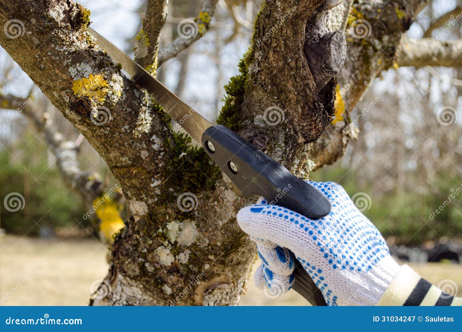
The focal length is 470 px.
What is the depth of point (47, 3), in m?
0.427
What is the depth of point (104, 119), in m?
0.451
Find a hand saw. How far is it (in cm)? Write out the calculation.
Location: (235, 159)
Edge pixels: (90, 27), (323, 300)
Apparent span = √((323 − 90)² + (300 − 27)²) = 359 px
Physical span ≈ 32.8 cm
Depth = focal length × physical span ÷ apparent span = 470 × 32.8 ÷ 359 = 42.9 cm
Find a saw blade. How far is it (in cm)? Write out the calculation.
Location: (156, 90)
Edge pixels: (87, 28), (203, 132)
Apparent span = √((203 − 87)² + (132 − 28)²) = 156 px
Physical span ≈ 16.0 cm
Depth = focal length × physical span ÷ apparent span = 470 × 16.0 ÷ 156 = 48.2 cm
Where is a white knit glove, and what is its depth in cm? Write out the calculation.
Location: (321, 250)
Edge pixels: (238, 222), (396, 272)
Apparent span = √((396 − 238)² + (272 − 222)²) = 166 px
Physical span ≈ 13.9 cm
Depth = focal length × physical span ÷ apparent span = 470 × 13.9 ÷ 166 = 39.4 cm
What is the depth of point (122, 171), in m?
0.472
